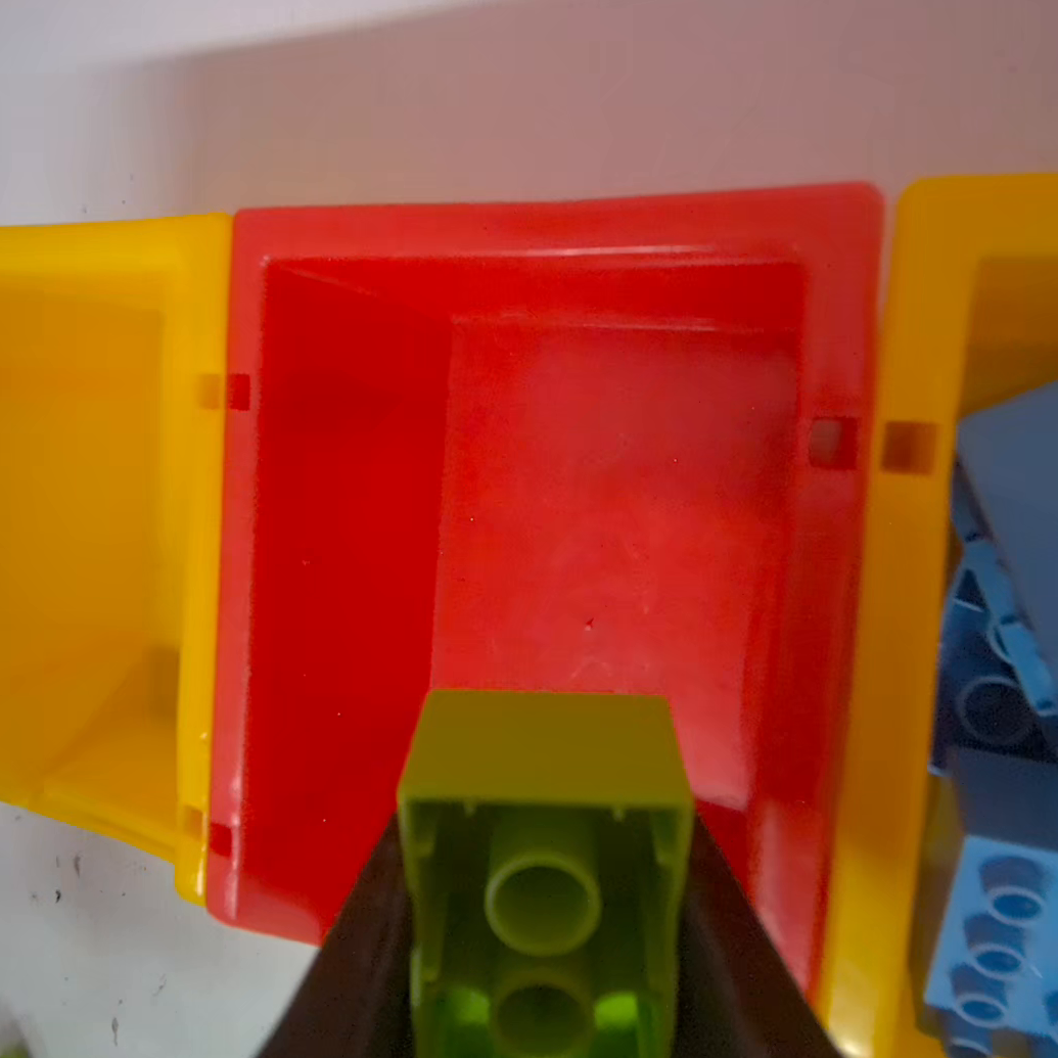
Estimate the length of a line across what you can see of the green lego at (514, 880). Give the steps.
Actual size ≈ 3.0 cm
Edge pixels: (407, 880), (685, 880)
Size in pixels = 685 − 407 = 278 px
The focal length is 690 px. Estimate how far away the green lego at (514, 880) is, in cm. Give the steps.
Distance = focal length × actual size ÷ size in pixels = 690 × 3.0 ÷ 278 = 7.4 cm
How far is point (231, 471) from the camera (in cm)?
14.2
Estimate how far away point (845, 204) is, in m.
0.098
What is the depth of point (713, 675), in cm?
18.1
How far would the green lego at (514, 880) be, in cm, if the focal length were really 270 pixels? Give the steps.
Distance = focal length × actual size ÷ size in pixels = 270 × 3.0 ÷ 278 = 2.9 cm
